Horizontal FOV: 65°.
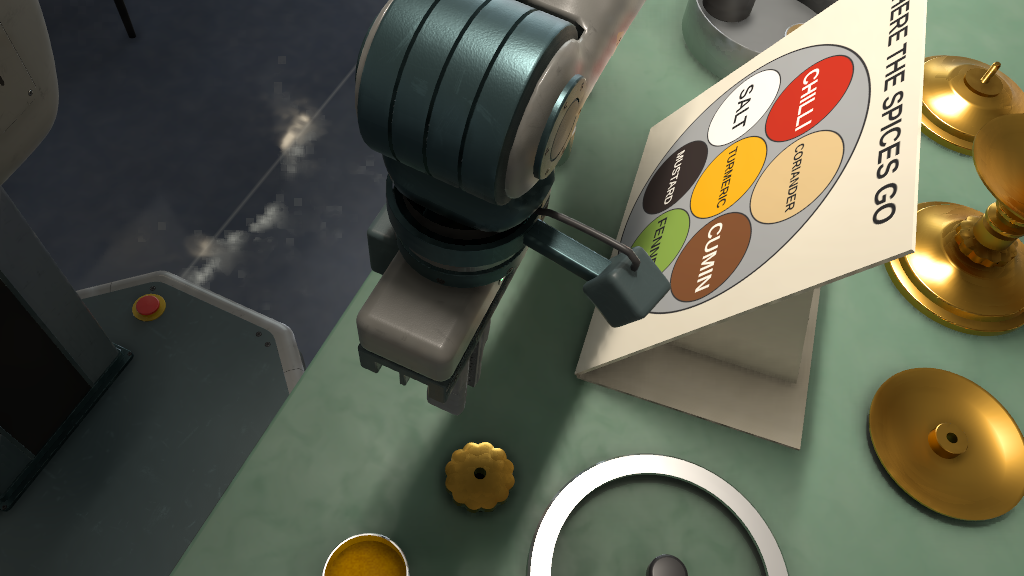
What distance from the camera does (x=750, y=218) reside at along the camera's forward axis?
57.9 centimetres

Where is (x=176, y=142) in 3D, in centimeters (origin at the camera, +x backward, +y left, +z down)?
(-171.4, 72.1, -31.3)

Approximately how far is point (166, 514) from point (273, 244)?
2.200ft

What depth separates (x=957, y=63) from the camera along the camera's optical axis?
34.93 inches

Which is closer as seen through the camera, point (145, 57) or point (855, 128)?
point (855, 128)

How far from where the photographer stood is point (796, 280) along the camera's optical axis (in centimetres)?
49.7

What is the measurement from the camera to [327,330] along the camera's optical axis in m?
1.504

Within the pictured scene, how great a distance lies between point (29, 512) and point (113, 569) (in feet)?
0.463

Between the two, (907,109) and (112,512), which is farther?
(112,512)

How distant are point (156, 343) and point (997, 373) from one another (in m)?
1.063

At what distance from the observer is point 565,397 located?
65.9 centimetres

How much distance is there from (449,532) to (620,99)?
1.605 feet

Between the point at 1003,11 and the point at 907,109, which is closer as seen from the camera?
the point at 907,109

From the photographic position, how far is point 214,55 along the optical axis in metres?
1.862

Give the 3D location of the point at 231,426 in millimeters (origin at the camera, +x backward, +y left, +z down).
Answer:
(-1119, 393, 194)

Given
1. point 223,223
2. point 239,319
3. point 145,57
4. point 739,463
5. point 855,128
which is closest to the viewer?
point 855,128

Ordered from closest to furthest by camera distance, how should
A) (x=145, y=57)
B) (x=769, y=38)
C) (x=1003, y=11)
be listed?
1. (x=769, y=38)
2. (x=1003, y=11)
3. (x=145, y=57)

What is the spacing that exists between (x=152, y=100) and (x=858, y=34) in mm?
1597

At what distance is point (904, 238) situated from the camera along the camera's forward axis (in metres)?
0.441

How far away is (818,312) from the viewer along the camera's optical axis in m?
0.727

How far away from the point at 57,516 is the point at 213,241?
67.7 centimetres

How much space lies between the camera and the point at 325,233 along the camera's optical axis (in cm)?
162.2

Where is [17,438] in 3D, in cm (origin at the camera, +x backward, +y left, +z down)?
(-100.8, 62.4, 19.0)
